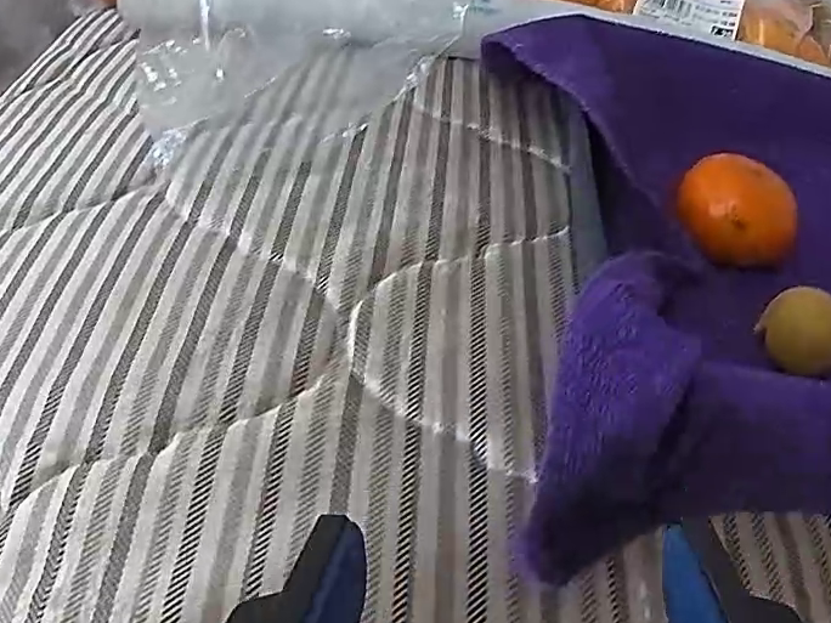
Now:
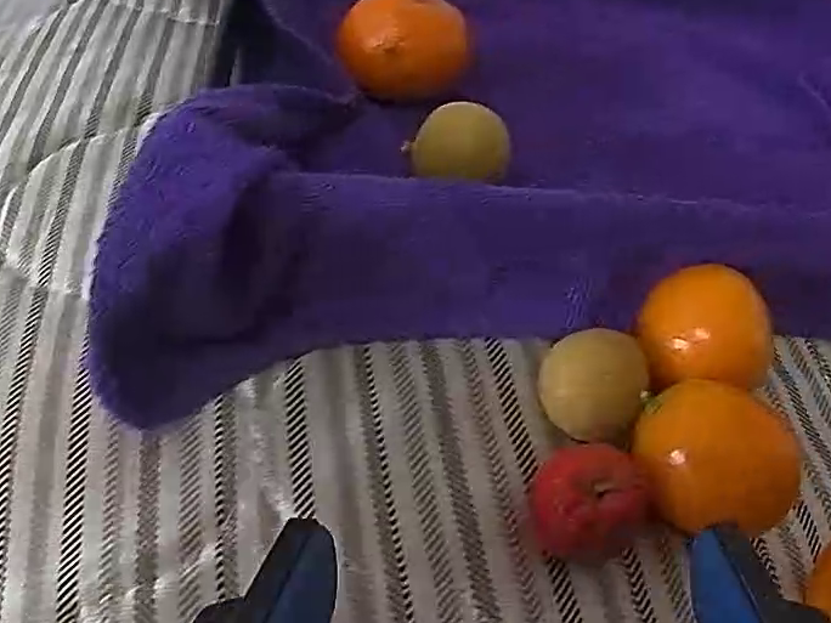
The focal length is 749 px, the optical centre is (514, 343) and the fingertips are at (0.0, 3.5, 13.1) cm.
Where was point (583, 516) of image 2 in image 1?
out of view
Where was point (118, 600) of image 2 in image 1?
out of view
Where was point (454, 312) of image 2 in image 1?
[815, 495]
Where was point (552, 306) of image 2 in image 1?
out of view
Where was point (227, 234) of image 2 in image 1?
[667, 426]
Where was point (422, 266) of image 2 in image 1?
[803, 457]
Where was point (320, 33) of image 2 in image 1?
[658, 189]
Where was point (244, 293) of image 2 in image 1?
[658, 471]
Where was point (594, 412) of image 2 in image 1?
out of view
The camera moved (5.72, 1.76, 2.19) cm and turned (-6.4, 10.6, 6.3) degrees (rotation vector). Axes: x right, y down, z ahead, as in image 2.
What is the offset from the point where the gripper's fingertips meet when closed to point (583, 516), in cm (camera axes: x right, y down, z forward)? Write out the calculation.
Match in image 1: out of view, so can't triangulate
Depth by eye ≈ 13.2 cm
Right of the camera = (x - centre x) · depth / focal length = (583 - 514) · 13.2 / 749 = 1.2 cm
Down from the camera = (y - centre y) · depth / focal length = (516 - 343) · 13.2 / 749 = 3.0 cm
From the fingertips = (right, down, depth) - fingertips = (1.2, 3.0, 13.2) - (0.0, 3.5, 13.1) = (1.2, -0.5, 0.1) cm
Between the fingers? yes
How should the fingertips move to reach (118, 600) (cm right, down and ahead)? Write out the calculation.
Match in image 1: out of view, so can't triangulate
Depth by eye ≈ 11.5 cm
Right of the camera ≈ -7.1 cm
Down from the camera ≈ 4.6 cm
From the fingertips = (right, down, depth) - fingertips = (-7.1, 4.6, 11.5) - (0.0, 3.5, 13.1) = (-7.1, 1.1, -1.6) cm
Between the fingers? no
